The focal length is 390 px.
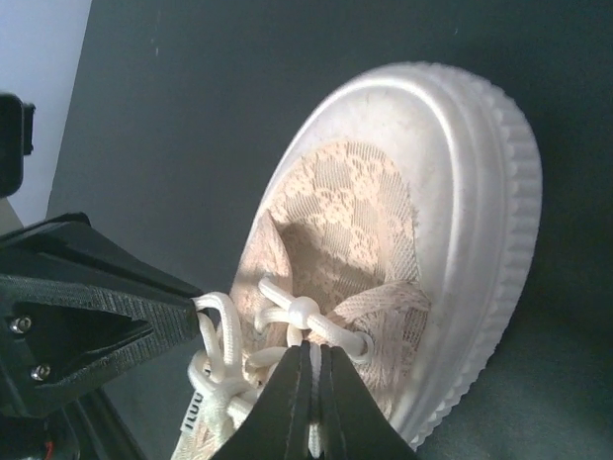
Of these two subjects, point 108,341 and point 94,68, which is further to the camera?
point 94,68

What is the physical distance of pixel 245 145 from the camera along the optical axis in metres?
0.25

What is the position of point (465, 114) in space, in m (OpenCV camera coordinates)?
(0.045, -0.033, 0.110)

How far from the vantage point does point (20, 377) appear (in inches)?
5.70

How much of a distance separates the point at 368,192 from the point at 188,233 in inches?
7.59

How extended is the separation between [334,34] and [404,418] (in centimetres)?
18.7

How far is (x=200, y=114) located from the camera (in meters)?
0.30

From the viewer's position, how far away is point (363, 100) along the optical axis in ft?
0.41

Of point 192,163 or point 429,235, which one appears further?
point 192,163

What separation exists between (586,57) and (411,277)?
0.09m

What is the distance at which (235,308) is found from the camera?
139mm

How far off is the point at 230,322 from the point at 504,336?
94 mm

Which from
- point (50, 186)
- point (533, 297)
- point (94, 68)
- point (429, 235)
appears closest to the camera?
point (429, 235)

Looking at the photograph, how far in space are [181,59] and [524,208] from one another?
0.31 m

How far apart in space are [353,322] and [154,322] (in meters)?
0.08

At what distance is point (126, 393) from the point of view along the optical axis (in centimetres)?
32.0

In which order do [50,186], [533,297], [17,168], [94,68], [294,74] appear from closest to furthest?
[533,297], [17,168], [294,74], [94,68], [50,186]

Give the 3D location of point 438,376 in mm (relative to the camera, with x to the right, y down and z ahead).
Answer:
(37, 42, 109)

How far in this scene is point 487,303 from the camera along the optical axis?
0.11 meters

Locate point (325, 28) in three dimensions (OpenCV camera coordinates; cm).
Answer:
(1.1, -11.1, 21.2)

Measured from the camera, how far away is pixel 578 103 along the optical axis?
125mm

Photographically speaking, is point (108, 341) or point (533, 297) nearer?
point (533, 297)

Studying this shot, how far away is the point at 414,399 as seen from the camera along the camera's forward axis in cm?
10.7
